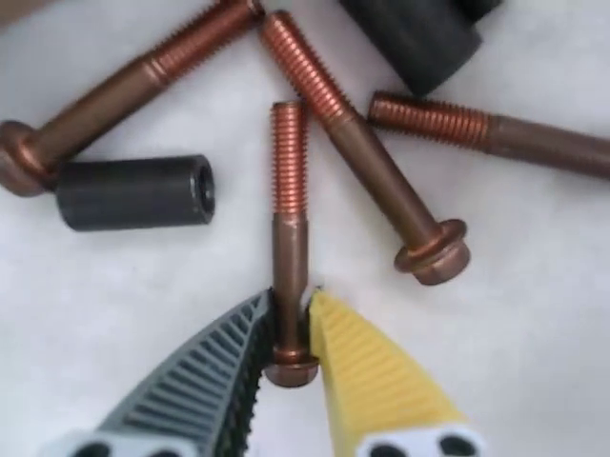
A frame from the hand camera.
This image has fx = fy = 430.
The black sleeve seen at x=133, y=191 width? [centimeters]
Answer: Maybe 1.7 centimeters.
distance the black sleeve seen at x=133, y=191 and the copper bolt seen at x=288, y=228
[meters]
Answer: They're about 0.038 meters apart.
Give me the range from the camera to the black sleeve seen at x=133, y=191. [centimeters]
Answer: It's about 10.2 centimeters away.
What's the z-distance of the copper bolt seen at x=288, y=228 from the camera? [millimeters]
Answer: Looks like 112 millimeters.
